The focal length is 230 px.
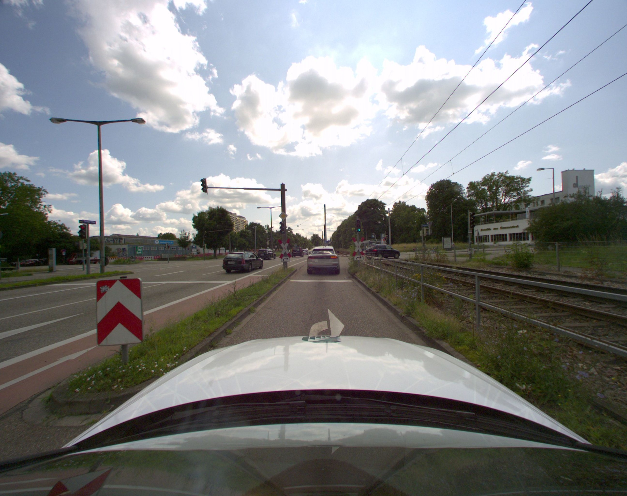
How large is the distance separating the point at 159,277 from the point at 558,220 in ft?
83.3

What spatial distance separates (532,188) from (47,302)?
81.4m

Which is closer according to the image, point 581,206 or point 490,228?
point 581,206

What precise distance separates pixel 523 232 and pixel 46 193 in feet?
245

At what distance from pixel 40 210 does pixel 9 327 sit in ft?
216

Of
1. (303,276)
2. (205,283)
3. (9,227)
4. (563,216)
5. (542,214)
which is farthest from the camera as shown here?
(9,227)

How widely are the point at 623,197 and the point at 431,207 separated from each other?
5076 centimetres

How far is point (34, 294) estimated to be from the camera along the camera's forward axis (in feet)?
29.5

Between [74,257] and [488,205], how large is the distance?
309 feet

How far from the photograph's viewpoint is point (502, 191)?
61105mm

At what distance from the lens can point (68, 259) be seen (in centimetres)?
4682

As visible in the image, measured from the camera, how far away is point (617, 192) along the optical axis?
14137 mm

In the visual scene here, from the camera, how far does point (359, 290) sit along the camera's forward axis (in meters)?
8.58

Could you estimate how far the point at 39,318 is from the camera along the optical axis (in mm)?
5511

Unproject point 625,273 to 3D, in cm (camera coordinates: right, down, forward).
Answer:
(1009, 86, 769)

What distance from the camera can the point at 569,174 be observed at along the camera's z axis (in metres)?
57.1

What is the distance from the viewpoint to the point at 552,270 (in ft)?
35.1

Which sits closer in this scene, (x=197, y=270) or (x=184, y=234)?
(x=197, y=270)

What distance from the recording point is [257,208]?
4837 centimetres

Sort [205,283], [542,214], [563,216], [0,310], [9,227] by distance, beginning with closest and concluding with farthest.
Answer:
1. [0,310]
2. [205,283]
3. [563,216]
4. [542,214]
5. [9,227]

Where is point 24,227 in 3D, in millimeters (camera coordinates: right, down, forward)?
(-51725, -3294, 41345)

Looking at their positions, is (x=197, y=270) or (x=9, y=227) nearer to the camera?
(x=197, y=270)

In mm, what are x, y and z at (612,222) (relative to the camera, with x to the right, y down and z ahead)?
(19313, -1528, 15377)
